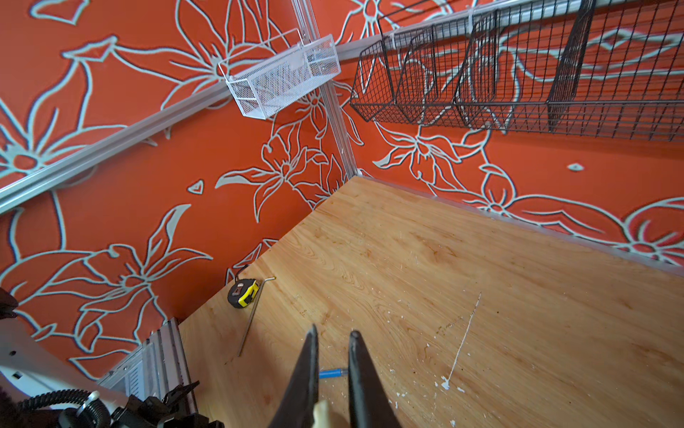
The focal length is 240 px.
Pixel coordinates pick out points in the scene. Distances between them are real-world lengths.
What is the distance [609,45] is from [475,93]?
0.183m

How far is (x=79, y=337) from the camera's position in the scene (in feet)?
1.826

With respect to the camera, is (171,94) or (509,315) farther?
(171,94)

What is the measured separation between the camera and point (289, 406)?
6.1cm

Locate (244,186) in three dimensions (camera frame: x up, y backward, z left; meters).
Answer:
(0.058, -0.713, 0.265)

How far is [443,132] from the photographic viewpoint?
1.933 feet

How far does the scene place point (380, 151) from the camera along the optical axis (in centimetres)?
78.9

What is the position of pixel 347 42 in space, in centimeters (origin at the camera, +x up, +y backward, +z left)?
(39.5, -61.4, -3.4)

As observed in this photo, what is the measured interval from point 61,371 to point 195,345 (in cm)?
26.3

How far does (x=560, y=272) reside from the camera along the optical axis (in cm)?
43.7

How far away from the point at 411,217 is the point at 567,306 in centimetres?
34.2

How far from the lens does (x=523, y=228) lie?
52.6 centimetres

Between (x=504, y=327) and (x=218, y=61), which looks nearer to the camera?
(x=504, y=327)

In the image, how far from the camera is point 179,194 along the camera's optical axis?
610 mm

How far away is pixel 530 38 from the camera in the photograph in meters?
0.378

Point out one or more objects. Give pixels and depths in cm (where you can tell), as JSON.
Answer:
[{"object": "beige pen cap", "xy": [325, 411]}, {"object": "blue pen", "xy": [331, 372], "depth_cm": 43.1}]

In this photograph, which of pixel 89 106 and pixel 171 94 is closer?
pixel 89 106

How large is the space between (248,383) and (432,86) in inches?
27.50
